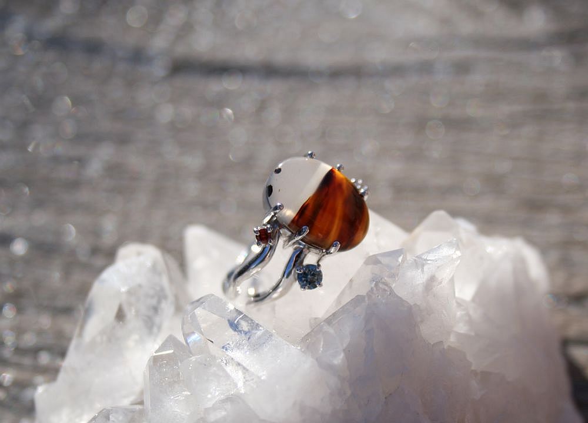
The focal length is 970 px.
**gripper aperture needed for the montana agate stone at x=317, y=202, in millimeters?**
13 millimetres.

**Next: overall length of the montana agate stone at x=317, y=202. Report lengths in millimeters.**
19 millimetres.

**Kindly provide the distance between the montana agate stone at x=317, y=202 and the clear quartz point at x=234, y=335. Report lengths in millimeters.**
29 millimetres.

